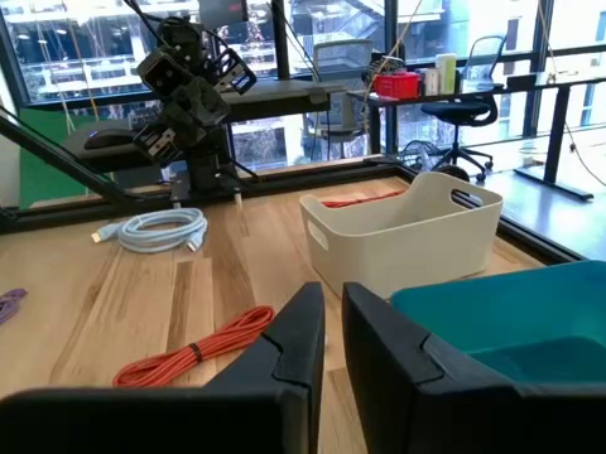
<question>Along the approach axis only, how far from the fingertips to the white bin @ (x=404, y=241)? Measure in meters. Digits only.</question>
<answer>0.259</answer>
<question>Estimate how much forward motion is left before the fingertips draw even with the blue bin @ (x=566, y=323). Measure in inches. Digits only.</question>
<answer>7.4</answer>
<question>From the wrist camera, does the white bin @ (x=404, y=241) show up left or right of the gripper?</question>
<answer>right</answer>
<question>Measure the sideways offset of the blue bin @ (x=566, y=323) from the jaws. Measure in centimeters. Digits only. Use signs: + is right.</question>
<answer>20.8</answer>
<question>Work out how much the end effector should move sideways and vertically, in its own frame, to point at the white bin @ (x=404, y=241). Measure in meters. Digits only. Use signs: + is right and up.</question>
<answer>[0.089, -0.091]</answer>
